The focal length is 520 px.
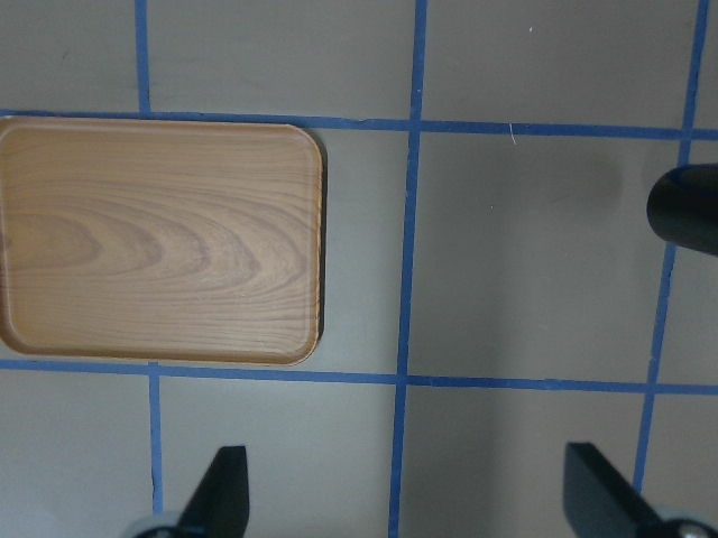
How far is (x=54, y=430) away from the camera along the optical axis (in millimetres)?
520

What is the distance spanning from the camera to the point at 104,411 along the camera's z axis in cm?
51.5

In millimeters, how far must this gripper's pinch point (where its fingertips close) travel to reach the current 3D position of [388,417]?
362

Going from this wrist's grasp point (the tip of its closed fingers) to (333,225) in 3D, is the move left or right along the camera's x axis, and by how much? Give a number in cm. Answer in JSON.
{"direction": "left", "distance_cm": 4.0}

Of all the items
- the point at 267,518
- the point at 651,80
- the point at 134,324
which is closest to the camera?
the point at 651,80

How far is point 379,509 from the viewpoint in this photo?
0.529 meters

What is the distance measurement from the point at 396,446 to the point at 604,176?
323 mm

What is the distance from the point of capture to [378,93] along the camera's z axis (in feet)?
1.508

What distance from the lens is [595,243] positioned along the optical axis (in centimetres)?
47.9

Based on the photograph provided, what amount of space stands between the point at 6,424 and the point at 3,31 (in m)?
0.374

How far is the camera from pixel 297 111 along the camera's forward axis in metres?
0.463

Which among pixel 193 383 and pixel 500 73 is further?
pixel 193 383

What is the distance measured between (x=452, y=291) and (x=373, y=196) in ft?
0.383

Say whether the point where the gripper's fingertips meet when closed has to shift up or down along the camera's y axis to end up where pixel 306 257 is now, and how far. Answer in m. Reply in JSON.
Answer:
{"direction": "up", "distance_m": 0.069}

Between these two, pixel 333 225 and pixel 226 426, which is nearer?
pixel 333 225

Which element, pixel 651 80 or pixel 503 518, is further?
pixel 503 518

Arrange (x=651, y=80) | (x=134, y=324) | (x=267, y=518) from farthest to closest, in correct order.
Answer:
(x=267, y=518), (x=134, y=324), (x=651, y=80)

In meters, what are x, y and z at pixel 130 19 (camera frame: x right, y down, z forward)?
(-0.204, -0.217, 0.452)

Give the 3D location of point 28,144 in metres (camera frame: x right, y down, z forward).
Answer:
(-0.305, -0.113, 0.470)

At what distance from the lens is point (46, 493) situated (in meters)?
0.532

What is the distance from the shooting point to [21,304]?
49.5 cm

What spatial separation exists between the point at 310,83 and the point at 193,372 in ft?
0.967

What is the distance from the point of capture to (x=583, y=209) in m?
0.474

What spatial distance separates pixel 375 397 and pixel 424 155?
0.236 meters

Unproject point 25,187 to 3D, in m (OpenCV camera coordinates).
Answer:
(-0.312, -0.074, 0.476)

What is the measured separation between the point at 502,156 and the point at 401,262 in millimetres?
132

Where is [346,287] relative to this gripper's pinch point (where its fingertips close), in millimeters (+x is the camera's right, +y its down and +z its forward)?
(-29, -40, 329)
